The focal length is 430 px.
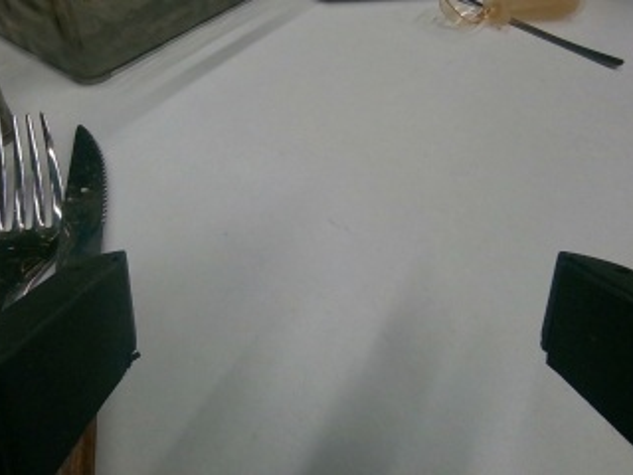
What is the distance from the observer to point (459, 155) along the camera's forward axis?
8.42 inches

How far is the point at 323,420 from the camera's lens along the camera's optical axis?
5.07 inches

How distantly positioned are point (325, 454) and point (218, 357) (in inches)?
1.69

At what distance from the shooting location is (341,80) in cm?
23.5

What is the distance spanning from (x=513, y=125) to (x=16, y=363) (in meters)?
0.246

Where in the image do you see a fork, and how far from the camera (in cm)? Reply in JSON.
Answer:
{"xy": [26, 214], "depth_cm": 14.9}

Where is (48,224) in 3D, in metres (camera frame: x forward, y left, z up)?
(0.148, 0.095, 0.005)

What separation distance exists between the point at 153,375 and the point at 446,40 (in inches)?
10.35

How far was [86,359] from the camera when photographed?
69mm

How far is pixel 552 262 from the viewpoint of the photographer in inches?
7.17

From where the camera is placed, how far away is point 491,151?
0.719 feet

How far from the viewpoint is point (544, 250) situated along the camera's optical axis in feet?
0.608

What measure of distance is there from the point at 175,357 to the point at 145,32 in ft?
0.539

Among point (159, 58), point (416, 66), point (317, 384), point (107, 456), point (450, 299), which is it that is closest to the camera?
point (107, 456)

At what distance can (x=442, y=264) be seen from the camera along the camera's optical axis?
0.563ft

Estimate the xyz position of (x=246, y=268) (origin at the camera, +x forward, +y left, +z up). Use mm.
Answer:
(155, 26, -11)

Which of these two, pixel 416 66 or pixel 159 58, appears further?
pixel 416 66

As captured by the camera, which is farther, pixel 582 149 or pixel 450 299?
pixel 582 149

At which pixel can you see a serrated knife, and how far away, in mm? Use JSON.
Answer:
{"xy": [86, 189], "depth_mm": 159}
